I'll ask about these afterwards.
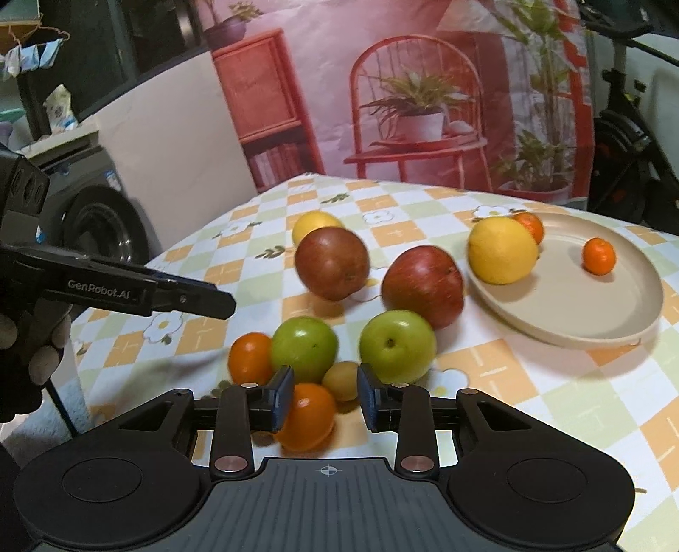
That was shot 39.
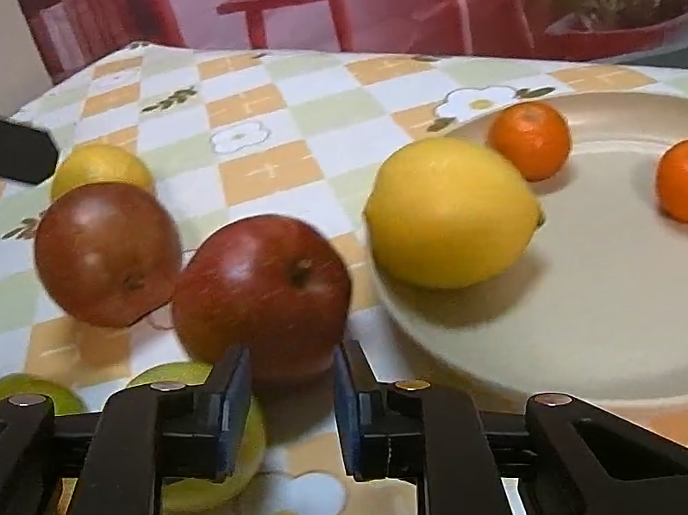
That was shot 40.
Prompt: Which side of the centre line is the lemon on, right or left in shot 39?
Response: Right.

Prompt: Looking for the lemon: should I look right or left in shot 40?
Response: Right.

